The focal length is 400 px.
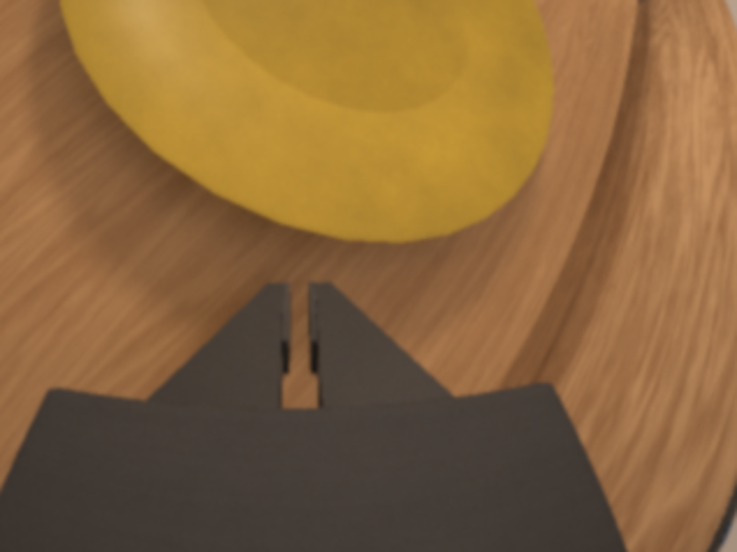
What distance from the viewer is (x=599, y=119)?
0.268 meters

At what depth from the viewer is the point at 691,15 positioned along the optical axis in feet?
2.441

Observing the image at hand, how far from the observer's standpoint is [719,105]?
1.743 feet

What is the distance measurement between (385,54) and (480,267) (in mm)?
113

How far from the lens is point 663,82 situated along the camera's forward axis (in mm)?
724

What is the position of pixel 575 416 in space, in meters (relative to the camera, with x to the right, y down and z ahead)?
(0.272, 0.186, 0.453)

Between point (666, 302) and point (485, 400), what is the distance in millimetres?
555

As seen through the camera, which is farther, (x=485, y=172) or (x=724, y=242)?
(x=724, y=242)

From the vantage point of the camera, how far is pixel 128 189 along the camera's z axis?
0.119 meters

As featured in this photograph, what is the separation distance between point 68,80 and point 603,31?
17.18 inches

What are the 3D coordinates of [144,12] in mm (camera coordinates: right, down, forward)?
(-80, -96, 106)

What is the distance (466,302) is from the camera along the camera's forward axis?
0.192m

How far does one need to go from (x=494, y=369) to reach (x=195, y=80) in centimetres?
19.5

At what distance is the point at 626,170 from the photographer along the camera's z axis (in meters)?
0.681

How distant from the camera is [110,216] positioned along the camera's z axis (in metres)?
0.116
